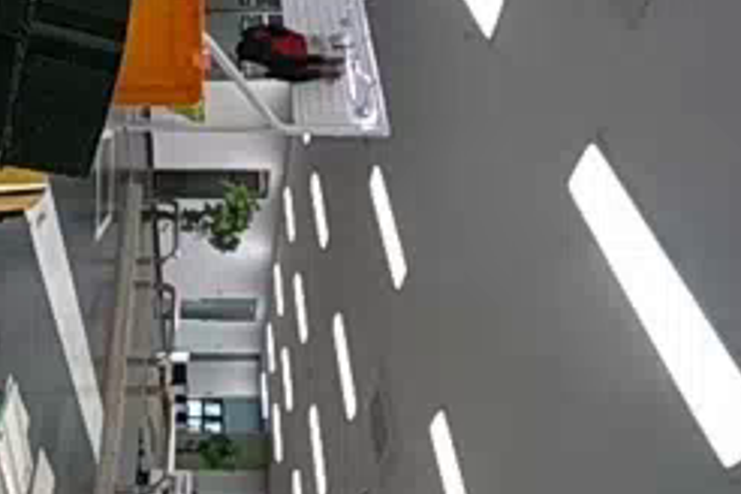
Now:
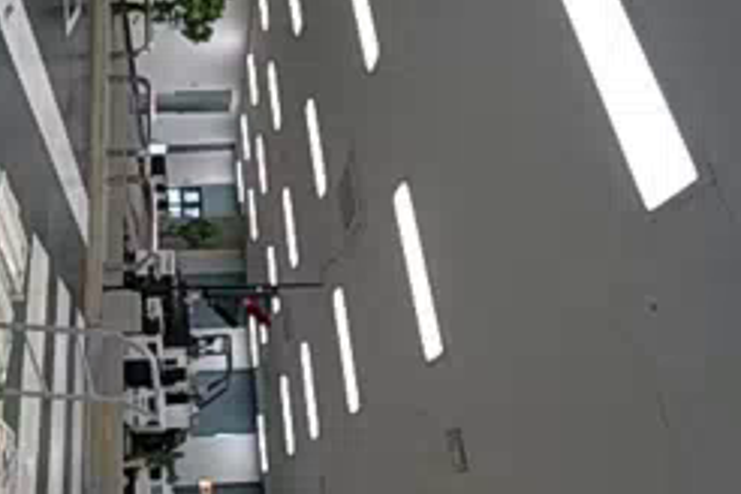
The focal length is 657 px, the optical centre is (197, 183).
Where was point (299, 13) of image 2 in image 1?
[325, 227]
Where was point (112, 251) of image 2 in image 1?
[125, 472]
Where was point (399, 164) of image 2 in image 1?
[433, 394]
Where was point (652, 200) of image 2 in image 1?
[727, 456]
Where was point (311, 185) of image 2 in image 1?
[340, 406]
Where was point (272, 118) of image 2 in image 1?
[298, 331]
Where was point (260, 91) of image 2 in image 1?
[286, 302]
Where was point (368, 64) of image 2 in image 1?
[396, 282]
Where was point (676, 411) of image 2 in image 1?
out of view
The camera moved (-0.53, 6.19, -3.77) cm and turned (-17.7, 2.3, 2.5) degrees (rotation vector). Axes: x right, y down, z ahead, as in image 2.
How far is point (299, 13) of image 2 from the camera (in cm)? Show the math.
In image 1: (325, 227)
Lens distortion: small
With the camera's turn undone = (325, 227) rotated by (17.7, -2.3, -2.5) degrees = (298, 16)
Parallax in y = 16 − 13 = 3 px, too small to triangulate
Depth by eye ≈ 858.9 cm
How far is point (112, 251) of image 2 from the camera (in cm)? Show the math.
In image 1: (125, 472)
Lens distortion: small
With the camera's turn undone = (125, 472) rotated by (17.7, -2.3, -2.5) degrees = (112, 256)
Parallax in y = 256 − 251 = 5 px, too small to triangulate
Depth by eye ≈ 772.8 cm
